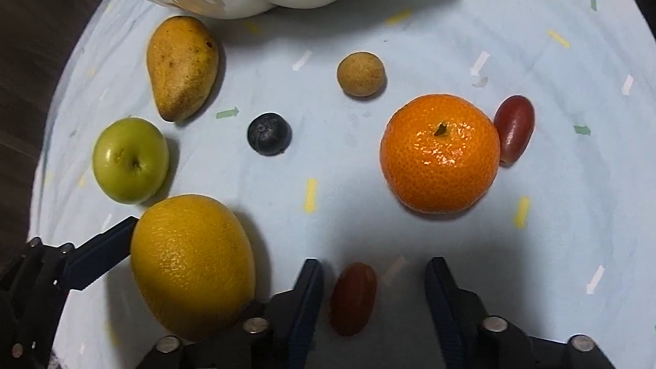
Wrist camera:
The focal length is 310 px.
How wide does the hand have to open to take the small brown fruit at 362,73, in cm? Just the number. 2.3
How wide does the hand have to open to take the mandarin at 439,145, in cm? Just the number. 4.5
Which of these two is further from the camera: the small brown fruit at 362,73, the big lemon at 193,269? small brown fruit
